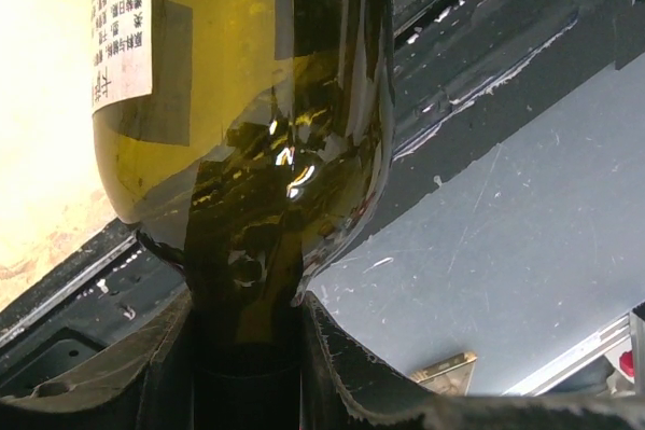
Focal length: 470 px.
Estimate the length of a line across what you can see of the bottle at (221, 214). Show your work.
Real span ≈ 5.8 cm
Endpoints: (117, 214), (368, 214)
Apparent span = 368 − 117 = 251 px
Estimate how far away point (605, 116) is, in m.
0.348
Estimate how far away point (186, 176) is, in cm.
9.2
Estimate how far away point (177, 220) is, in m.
0.097
